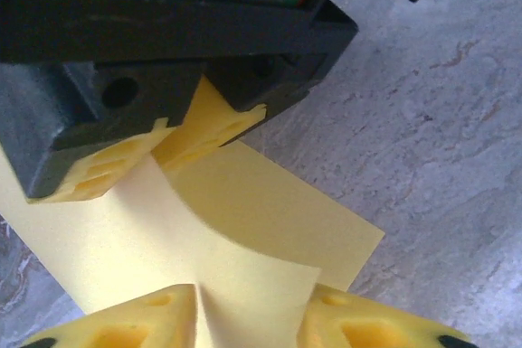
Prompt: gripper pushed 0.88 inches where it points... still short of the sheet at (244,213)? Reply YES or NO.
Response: YES

